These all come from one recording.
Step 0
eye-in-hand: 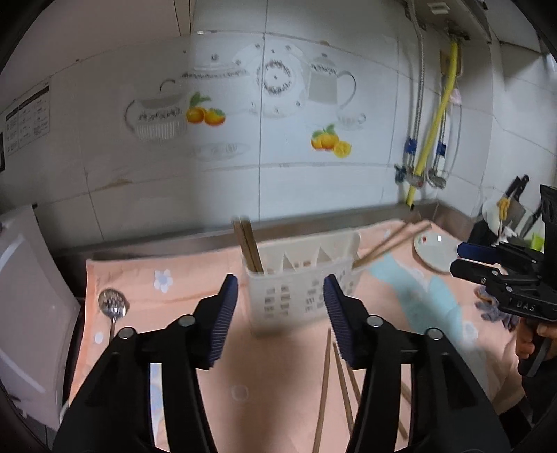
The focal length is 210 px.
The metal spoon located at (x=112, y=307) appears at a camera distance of 289 millimetres.
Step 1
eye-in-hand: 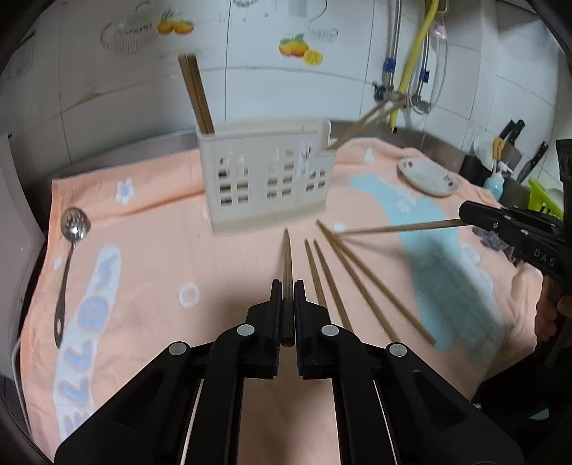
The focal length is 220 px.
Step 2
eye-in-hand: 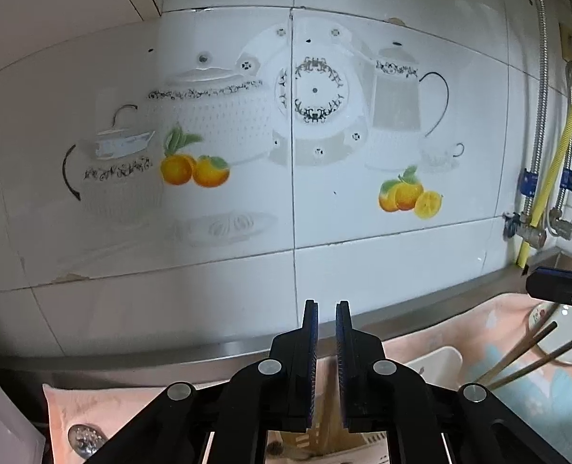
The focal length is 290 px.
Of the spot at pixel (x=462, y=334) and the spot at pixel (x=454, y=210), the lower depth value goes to the spot at pixel (x=454, y=210).
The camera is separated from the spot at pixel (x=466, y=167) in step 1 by 496 millimetres.
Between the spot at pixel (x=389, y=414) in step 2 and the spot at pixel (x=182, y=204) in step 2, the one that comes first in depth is the spot at pixel (x=389, y=414) in step 2.
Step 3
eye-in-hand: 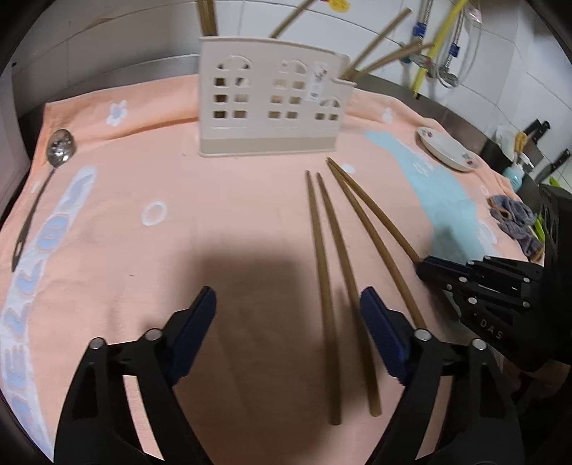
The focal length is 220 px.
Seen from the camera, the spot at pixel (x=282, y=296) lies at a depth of 144 millimetres.
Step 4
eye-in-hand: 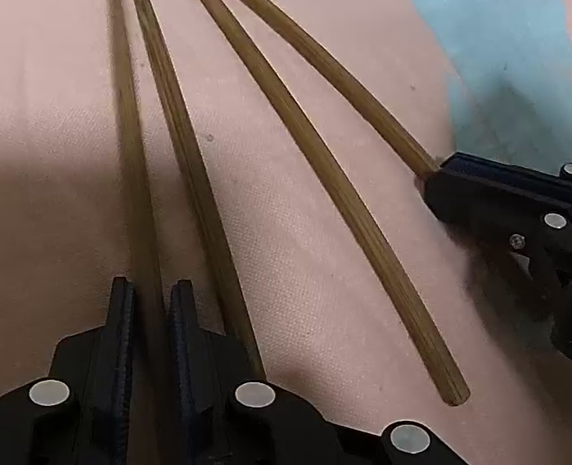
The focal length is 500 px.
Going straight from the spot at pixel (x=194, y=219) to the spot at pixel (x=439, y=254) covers 81 millimetres.
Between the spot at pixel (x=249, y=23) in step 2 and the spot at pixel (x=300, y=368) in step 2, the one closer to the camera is the spot at pixel (x=300, y=368) in step 2.
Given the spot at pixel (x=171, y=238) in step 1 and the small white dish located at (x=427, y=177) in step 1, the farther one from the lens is the small white dish located at (x=427, y=177) in step 1.
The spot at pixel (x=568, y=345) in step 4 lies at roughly 117 millimetres from the camera.
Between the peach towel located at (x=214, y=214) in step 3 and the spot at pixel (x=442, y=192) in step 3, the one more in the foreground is the peach towel located at (x=214, y=214) in step 3.
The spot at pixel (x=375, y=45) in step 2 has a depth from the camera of 247 millimetres.
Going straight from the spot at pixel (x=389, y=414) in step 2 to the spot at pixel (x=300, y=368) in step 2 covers 28 millimetres.
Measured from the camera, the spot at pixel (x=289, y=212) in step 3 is 198 millimetres away.
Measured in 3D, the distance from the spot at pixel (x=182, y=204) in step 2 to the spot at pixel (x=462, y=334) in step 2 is 459 millimetres.
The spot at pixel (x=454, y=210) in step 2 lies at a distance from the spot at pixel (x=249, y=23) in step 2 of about 338 millimetres.
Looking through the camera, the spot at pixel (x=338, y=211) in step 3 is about 211 millimetres away.
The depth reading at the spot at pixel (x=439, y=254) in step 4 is 162 millimetres.
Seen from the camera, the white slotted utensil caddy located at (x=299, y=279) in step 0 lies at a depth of 267 millimetres.
